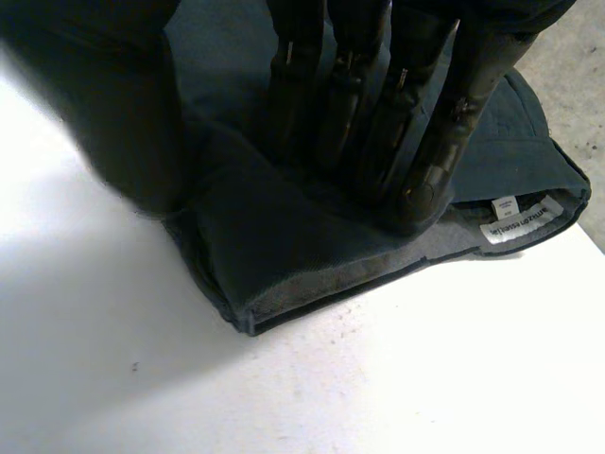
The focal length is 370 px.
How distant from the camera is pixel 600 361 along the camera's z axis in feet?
0.894

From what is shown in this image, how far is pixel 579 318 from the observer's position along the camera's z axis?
11.78 inches

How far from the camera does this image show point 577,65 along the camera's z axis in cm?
53.1

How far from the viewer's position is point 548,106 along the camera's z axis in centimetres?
56.0

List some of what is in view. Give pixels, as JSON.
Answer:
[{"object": "shorts", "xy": [284, 246]}, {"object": "white label", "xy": [514, 219]}]

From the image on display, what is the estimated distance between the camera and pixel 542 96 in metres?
0.564

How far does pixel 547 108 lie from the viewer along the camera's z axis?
0.561 meters

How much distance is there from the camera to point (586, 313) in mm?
316

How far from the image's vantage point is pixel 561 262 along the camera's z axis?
364mm
